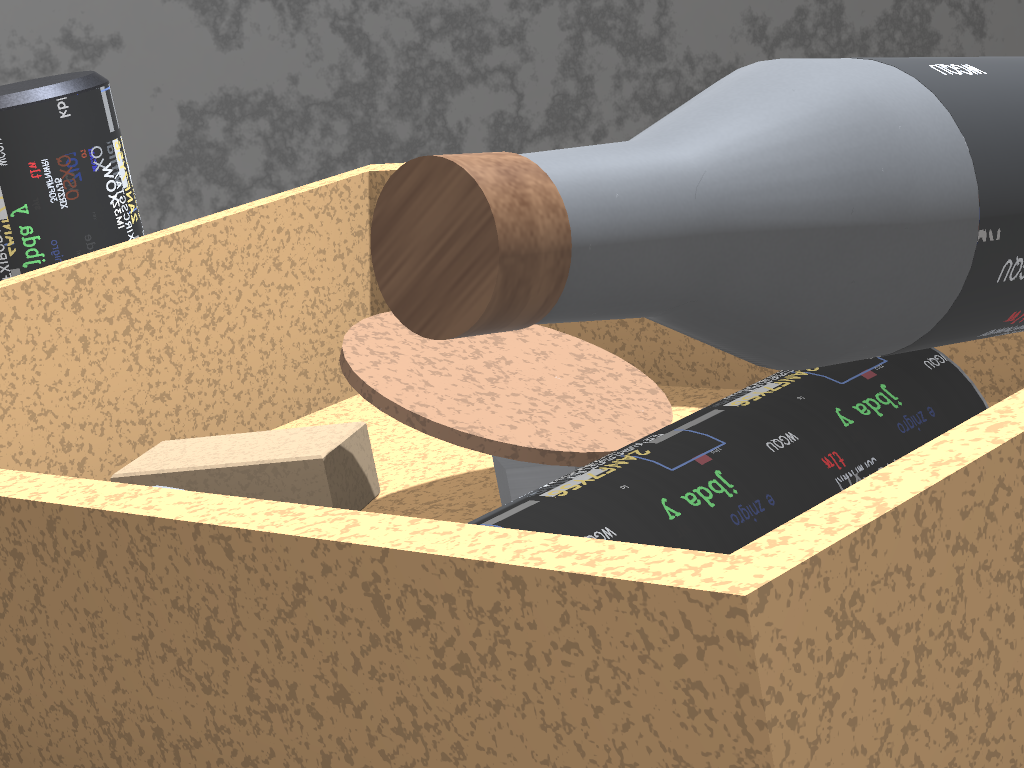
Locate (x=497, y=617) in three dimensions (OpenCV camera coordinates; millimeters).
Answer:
(-2, 33, 311)

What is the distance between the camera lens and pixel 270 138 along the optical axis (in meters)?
3.372

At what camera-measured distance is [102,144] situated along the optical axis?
30.27 inches

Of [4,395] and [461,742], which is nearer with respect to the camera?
[461,742]

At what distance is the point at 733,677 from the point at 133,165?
10.028 feet

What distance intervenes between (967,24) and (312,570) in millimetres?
3939

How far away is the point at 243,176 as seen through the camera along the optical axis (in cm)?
335.5

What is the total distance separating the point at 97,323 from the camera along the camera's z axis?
66.7 centimetres

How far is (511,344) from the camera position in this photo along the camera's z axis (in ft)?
1.955

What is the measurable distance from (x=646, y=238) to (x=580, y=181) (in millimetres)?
16

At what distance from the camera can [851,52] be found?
13.019 ft

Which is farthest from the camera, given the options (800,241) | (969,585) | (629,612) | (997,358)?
(997,358)

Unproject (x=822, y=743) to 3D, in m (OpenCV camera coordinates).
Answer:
(0.041, 0.048, 0.289)

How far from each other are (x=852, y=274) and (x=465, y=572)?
11.8cm

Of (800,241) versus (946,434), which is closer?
(946,434)

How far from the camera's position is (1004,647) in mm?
320

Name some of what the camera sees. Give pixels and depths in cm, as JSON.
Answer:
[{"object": "coaster", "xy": [505, 390], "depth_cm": 56.4}]

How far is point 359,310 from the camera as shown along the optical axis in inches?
29.23
